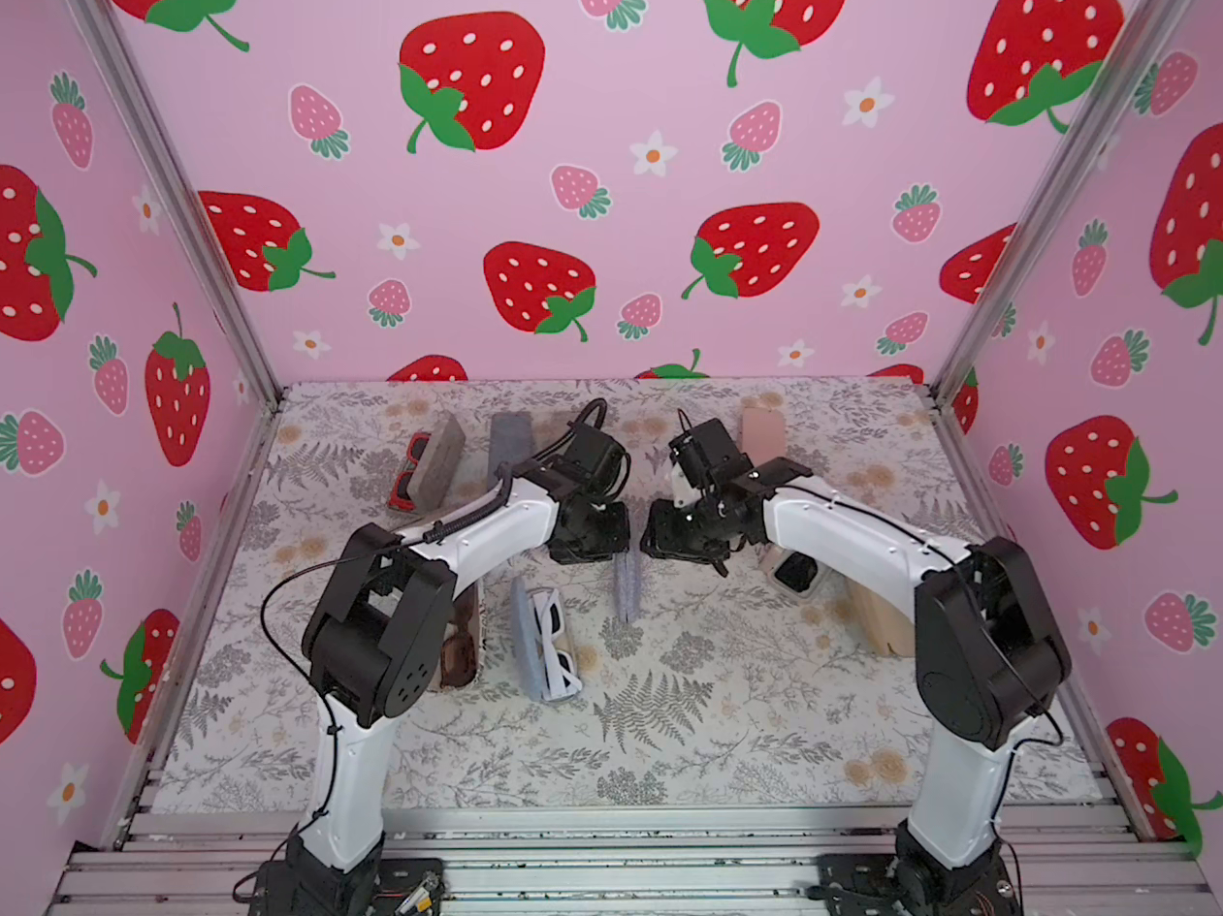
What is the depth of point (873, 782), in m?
0.830
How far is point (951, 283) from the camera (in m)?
1.092
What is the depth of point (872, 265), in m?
1.094
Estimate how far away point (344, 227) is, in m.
1.038
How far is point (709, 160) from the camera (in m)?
0.970
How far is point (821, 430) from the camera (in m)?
1.181
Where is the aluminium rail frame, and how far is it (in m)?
(531, 902), 0.765 m
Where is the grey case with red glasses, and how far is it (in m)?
(433, 463), 1.044 m
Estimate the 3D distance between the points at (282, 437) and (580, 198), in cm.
62.0
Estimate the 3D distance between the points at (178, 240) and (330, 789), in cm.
79.0
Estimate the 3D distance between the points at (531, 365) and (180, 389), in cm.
54.2
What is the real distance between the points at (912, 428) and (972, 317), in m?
0.199
